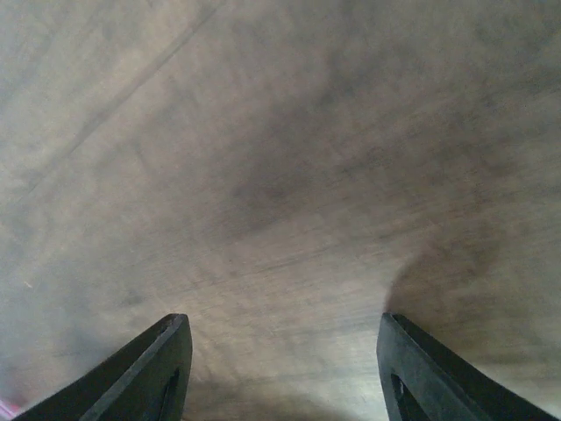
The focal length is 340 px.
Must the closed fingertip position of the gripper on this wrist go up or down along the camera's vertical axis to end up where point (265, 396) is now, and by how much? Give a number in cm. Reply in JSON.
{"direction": "down", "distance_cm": 3.5}

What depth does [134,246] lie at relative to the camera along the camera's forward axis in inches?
5.77

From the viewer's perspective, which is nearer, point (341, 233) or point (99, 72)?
point (341, 233)

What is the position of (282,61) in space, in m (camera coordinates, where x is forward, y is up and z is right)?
(0.098, 0.043, 0.001)

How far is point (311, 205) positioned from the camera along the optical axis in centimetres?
10.3

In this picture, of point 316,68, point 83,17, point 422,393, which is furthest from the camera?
point 83,17

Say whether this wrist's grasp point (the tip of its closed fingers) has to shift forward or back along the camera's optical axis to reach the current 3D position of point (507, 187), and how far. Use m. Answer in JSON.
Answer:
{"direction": "back", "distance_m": 0.017}

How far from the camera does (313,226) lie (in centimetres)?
10.4

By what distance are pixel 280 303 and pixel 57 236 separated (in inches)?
5.13

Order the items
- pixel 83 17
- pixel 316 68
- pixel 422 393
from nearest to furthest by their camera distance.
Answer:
pixel 422 393, pixel 316 68, pixel 83 17

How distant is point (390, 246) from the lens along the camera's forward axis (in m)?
0.094

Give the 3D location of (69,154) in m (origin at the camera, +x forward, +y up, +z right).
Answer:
(0.156, 0.026, -0.096)

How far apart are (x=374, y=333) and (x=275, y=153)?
2.43 inches

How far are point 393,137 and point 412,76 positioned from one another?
15 mm

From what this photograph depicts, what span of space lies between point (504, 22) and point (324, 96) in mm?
43

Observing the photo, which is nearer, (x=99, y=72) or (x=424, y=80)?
(x=424, y=80)

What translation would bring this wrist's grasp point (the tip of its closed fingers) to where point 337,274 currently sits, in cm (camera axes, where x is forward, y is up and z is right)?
(0.8, 1.5, 1.6)

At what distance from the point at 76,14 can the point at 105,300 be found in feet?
0.413

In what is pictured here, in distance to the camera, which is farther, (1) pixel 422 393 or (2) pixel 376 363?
(2) pixel 376 363

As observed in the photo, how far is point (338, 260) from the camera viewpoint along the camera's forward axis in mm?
102

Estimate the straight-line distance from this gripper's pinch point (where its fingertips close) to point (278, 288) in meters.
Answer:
0.021

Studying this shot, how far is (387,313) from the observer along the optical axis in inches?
3.77

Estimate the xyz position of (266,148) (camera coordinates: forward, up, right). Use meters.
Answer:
(0.106, 0.019, -0.004)

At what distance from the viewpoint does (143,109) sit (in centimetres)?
12.8

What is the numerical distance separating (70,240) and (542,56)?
0.193 m

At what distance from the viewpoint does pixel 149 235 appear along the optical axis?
140 mm

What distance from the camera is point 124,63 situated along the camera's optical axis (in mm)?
128
